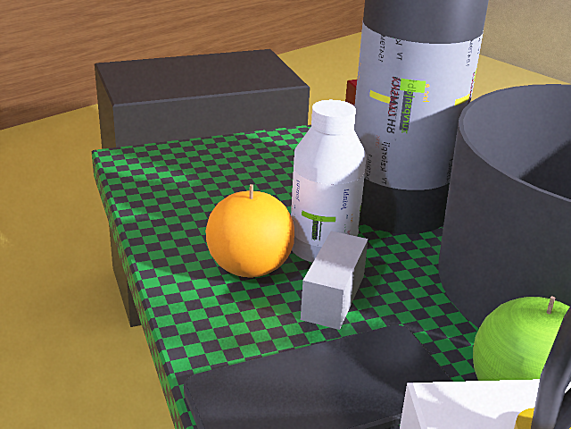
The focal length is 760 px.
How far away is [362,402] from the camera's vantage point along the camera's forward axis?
0.431 m

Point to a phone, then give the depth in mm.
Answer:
[317, 384], 442 mm

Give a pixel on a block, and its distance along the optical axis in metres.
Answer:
[334,280], 0.490 metres

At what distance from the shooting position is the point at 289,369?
452 millimetres

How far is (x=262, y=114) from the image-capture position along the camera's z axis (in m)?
1.693

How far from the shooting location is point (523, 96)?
0.574 metres

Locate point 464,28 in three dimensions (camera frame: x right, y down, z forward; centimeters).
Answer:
(12.3, -12.8, 52.3)

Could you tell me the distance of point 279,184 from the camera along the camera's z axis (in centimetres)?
66.3

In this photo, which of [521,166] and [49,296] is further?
[49,296]

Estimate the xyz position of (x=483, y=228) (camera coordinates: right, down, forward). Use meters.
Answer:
(0.124, 0.009, 0.476)

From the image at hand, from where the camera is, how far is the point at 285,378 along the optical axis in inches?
17.52

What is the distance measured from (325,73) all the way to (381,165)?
114.46 inches

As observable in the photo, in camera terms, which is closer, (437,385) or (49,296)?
(437,385)

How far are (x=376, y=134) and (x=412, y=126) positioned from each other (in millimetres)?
30

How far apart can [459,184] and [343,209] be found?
0.282 ft

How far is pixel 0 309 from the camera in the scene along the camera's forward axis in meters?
1.901

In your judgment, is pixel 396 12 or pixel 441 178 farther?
pixel 441 178

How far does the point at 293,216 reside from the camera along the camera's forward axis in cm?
56.0

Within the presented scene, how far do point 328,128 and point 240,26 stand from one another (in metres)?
2.975
